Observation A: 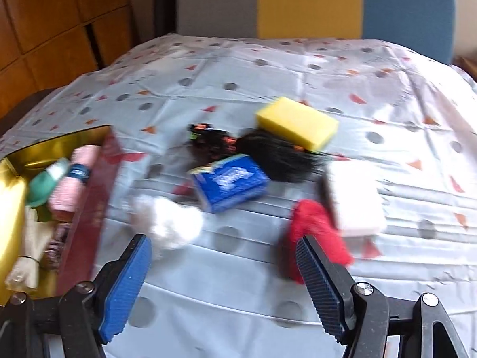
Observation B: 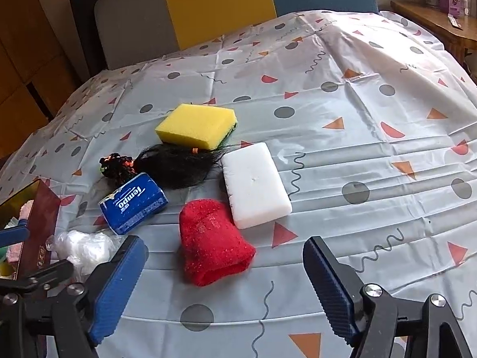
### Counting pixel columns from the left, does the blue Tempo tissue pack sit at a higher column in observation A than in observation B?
yes

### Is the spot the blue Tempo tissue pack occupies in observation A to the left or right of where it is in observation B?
right

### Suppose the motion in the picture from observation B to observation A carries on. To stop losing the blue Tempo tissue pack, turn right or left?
right

